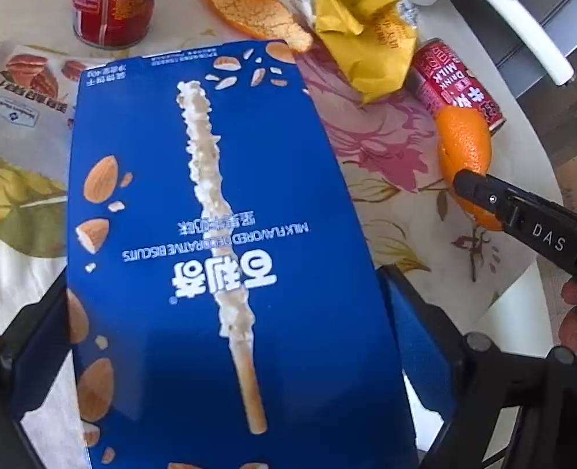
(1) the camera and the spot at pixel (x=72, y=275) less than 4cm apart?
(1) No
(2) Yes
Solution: (1)
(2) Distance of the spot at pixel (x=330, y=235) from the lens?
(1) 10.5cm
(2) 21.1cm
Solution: (1)
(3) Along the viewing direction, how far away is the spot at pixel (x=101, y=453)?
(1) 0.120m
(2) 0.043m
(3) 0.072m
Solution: (3)
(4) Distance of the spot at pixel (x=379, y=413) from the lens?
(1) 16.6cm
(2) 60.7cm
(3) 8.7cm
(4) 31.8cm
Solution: (3)
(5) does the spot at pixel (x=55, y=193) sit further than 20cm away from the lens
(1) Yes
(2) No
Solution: (2)
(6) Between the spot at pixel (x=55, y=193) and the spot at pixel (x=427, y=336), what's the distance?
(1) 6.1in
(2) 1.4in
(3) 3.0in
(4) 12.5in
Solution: (1)
